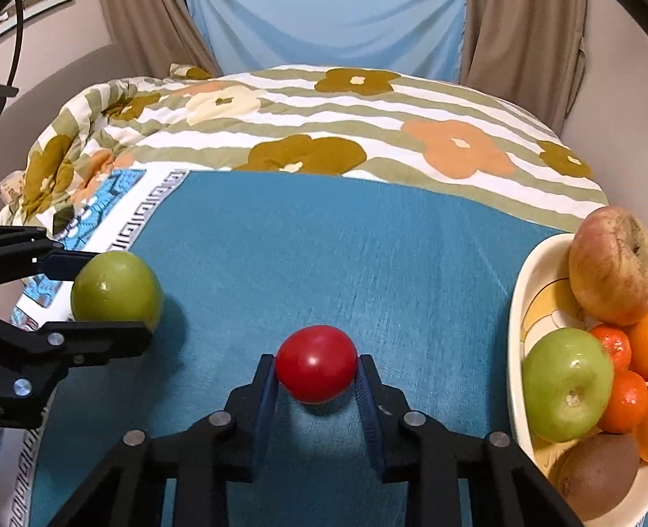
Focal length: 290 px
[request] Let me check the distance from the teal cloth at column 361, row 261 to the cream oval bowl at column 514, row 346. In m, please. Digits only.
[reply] 0.102
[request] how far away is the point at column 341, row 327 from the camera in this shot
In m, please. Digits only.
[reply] 0.150
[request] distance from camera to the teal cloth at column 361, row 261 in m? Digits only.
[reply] 0.176
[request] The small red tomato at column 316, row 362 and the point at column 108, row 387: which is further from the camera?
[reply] point at column 108, row 387
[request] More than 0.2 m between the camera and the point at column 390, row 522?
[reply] No
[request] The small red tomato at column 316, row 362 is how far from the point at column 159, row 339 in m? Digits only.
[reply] 0.105
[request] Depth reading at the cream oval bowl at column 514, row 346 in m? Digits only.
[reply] 0.102
